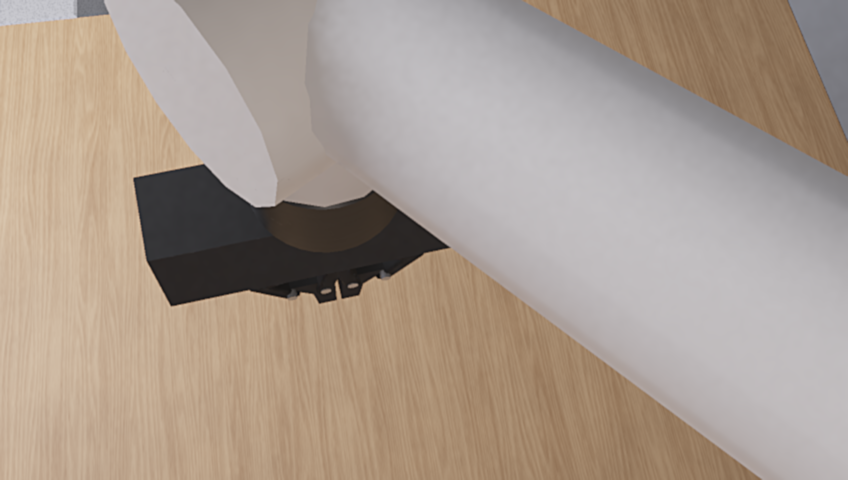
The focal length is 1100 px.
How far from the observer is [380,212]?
389mm

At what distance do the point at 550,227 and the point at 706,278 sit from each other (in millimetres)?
35

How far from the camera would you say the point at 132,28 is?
30.1cm

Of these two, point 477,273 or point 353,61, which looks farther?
point 477,273

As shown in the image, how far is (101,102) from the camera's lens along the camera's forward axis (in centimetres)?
103.5

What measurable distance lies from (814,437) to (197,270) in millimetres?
277

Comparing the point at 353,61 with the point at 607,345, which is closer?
the point at 607,345

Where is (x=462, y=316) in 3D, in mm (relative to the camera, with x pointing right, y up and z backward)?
(32, -64, -925)

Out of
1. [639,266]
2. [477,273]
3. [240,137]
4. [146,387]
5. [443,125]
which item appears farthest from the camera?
[477,273]

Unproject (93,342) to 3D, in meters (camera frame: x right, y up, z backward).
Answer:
(-0.273, -0.085, -0.909)

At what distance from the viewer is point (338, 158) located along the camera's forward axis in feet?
0.922

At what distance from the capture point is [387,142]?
0.253 meters

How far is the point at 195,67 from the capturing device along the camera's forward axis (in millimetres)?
277

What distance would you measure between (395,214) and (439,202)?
0.169 m

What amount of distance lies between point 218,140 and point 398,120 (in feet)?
0.233

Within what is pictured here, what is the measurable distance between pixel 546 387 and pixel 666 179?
694 mm

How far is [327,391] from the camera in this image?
0.889 meters

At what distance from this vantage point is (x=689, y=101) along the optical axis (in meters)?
0.230

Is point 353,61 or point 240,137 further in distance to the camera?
point 240,137

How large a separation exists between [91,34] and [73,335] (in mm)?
328

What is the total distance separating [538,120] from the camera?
230 millimetres

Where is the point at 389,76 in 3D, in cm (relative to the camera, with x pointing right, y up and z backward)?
(-0.8, 3.7, -25.1)

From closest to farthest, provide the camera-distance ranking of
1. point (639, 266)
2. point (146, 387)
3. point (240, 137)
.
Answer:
point (639, 266) → point (240, 137) → point (146, 387)
